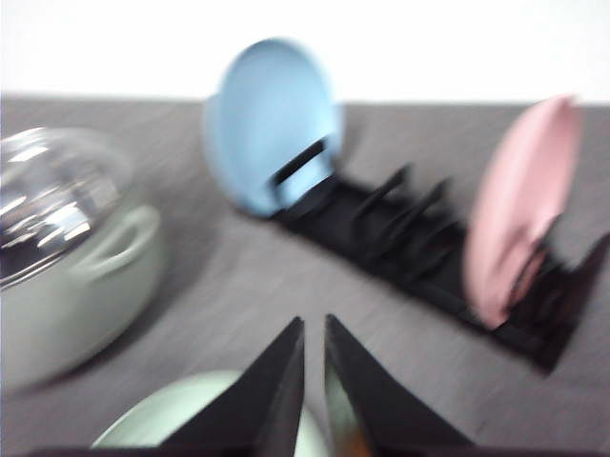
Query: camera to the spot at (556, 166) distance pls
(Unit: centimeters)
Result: 42.0 cm
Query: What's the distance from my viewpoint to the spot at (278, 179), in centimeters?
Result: 50.4 cm
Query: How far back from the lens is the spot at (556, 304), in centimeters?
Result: 41.7 cm
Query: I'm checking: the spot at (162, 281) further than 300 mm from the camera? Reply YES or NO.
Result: YES
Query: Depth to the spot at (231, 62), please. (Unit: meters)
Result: 0.467 m
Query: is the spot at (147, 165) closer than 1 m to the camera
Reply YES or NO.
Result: YES
